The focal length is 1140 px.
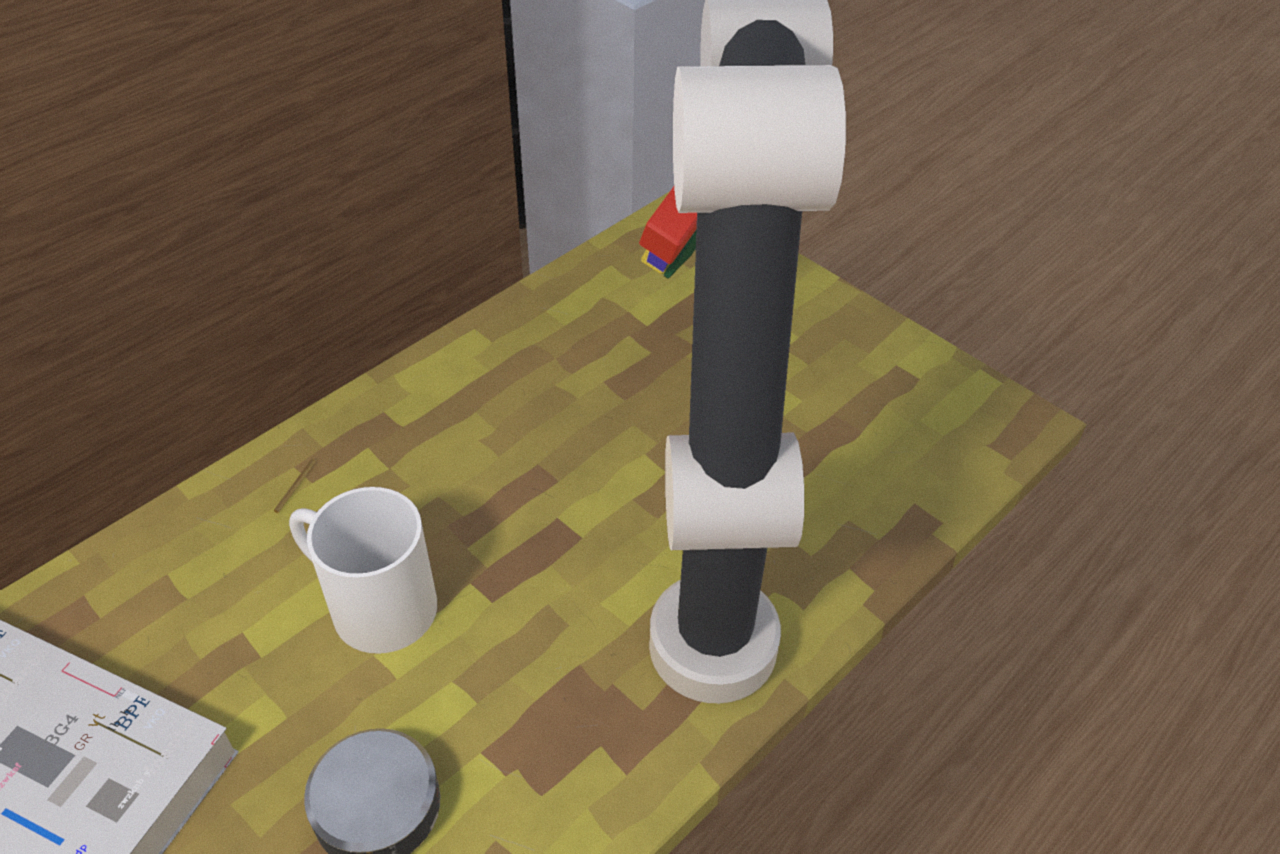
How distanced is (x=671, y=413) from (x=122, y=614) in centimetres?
47.6

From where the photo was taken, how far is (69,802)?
73.4 cm

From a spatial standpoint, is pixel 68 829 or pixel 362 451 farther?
pixel 362 451

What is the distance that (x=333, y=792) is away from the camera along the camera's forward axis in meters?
0.741

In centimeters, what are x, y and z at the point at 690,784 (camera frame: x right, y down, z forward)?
(3.5, 24.6, 78.6)

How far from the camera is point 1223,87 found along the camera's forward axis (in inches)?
115.97

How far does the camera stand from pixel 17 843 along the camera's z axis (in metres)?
0.716

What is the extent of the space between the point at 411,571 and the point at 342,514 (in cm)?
7.5

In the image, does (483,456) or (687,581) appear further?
(483,456)

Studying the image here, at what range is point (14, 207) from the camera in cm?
105.0

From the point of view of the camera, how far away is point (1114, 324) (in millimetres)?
2325

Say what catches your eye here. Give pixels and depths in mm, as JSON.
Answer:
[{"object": "can", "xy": [373, 794], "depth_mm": 741}]

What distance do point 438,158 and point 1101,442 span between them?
135.5 centimetres

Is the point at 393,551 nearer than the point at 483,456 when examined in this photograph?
Yes

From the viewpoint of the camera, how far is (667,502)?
73.7 cm

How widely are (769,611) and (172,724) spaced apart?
0.423 m

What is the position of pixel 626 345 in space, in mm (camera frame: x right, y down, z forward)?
(-13, -77, 1080)

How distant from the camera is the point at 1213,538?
196.0 cm
